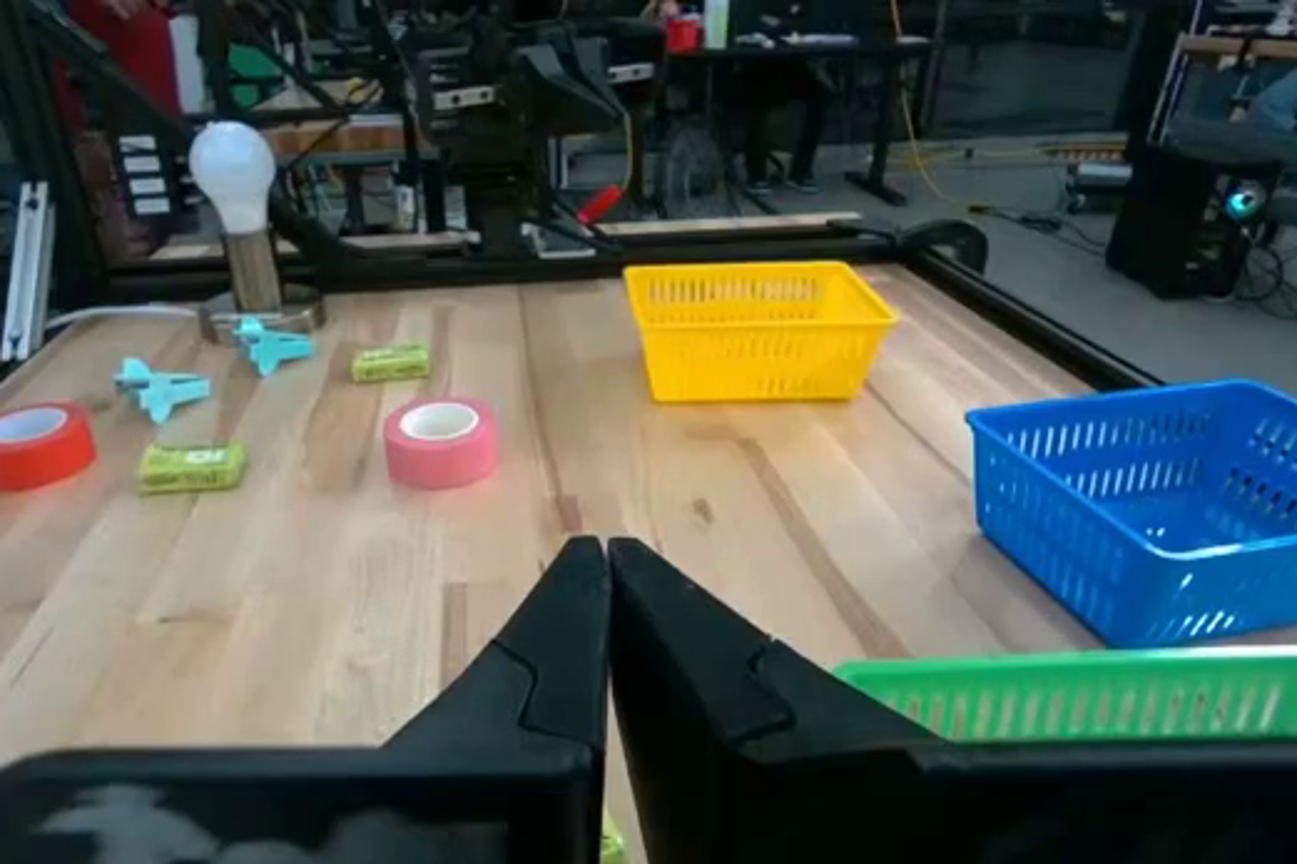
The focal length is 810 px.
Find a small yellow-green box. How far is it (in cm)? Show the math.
Pixel: (175, 469)
Edges: (140, 470), (244, 467)
Apparent size = √((244 − 140)² + (470 − 467)²) = 104 px
Actual size ≈ 5.4 cm
Distance = focal length × actual size ÷ apparent size = 810 × 5.4 ÷ 104 = 42.1 cm
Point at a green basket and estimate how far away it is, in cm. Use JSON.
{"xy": [1213, 693], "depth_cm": 23.0}
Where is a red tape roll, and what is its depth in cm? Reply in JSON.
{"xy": [31, 446], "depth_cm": 43.4}
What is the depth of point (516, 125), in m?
0.542
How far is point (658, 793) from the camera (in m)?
0.080
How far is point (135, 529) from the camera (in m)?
0.402
